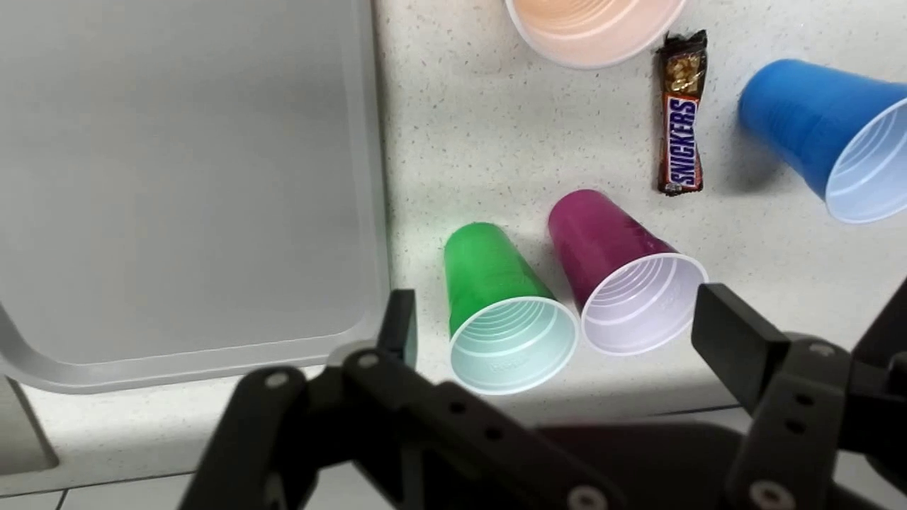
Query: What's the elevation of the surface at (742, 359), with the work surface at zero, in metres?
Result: Approx. 0.276 meters
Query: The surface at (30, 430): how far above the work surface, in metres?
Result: Approx. 0.000 meters
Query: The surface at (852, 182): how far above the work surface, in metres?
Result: Approx. 0.085 meters
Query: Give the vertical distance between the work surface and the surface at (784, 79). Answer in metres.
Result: Approx. 0.029 meters
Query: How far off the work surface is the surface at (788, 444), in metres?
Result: Approx. 0.316 meters
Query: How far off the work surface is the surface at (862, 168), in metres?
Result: Approx. 0.080 meters
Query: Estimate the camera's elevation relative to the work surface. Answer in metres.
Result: Approx. 0.352 meters
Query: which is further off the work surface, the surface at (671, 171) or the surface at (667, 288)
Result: The surface at (667, 288)
